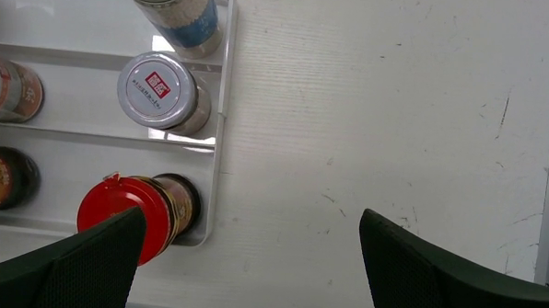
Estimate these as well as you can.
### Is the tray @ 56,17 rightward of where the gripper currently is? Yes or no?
no

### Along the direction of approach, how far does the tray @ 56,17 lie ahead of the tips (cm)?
29.1 centimetres

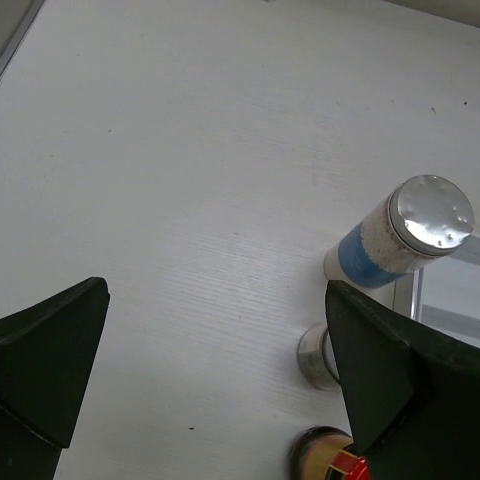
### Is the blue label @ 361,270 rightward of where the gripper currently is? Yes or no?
yes

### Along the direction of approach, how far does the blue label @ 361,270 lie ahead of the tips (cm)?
11.4 centimetres

